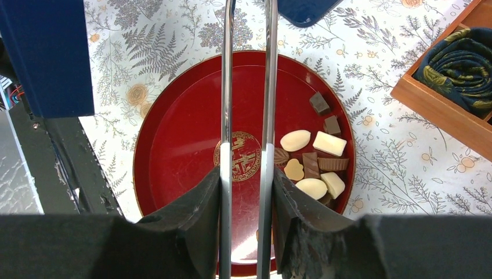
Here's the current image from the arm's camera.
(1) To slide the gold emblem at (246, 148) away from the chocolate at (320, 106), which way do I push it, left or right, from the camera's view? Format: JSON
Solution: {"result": "left"}
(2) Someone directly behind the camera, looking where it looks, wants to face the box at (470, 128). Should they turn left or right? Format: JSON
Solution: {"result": "right"}
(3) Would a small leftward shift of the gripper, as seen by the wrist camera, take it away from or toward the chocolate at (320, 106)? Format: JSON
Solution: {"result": "away from"}
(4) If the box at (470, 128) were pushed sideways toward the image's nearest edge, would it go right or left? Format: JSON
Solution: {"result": "right"}
